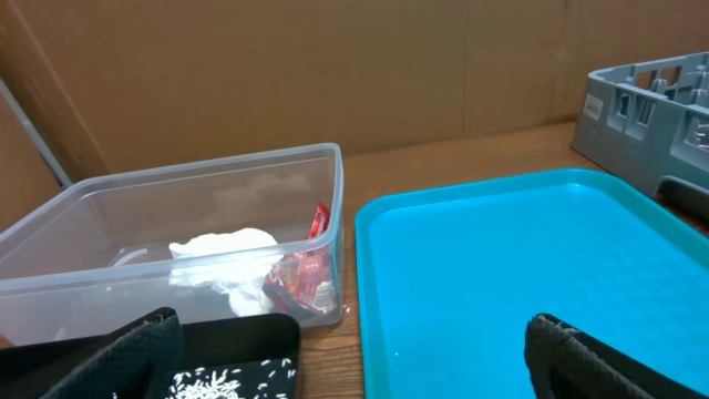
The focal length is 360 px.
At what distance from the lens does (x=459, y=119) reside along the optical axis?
59.1cm

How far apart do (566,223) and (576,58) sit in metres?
0.321

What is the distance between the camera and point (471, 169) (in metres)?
0.512

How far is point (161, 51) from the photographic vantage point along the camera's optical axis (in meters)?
0.549

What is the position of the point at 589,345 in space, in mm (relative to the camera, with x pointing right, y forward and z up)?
(49, 74, -30)

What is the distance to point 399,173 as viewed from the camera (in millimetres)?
535

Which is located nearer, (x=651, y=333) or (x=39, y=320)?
(x=651, y=333)

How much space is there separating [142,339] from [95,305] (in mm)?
253

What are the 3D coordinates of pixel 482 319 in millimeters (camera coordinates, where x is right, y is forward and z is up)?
(101, 286, -95)

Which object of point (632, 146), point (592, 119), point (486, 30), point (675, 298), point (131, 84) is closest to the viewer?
point (675, 298)

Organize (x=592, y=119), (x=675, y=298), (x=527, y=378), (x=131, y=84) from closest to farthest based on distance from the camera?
(x=527, y=378) → (x=675, y=298) → (x=592, y=119) → (x=131, y=84)

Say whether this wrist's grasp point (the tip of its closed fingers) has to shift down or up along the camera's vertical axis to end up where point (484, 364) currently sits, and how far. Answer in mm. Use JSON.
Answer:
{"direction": "down", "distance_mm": 82}

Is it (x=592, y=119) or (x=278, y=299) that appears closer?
(x=278, y=299)

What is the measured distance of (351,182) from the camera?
0.532 meters

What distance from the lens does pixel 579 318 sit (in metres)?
0.274

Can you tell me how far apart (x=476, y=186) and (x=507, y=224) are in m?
0.069

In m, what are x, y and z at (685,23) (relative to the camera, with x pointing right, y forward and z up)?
(0.486, 0.527, 0.261)

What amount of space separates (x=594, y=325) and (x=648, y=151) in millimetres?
243

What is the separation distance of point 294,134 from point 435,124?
0.238 meters

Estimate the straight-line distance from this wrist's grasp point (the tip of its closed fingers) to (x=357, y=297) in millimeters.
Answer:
242

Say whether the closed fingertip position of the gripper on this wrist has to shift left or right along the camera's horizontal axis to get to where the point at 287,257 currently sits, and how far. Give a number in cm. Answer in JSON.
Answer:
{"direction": "left", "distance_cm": 4.8}

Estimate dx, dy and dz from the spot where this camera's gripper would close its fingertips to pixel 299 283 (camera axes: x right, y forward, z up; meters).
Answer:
(-0.042, 0.177, -0.029)

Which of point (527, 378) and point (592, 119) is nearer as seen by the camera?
point (527, 378)

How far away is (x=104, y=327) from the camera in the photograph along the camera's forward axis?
11.35 inches

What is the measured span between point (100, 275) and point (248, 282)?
0.105 m

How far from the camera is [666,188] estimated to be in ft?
1.238

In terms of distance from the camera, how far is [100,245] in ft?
1.390
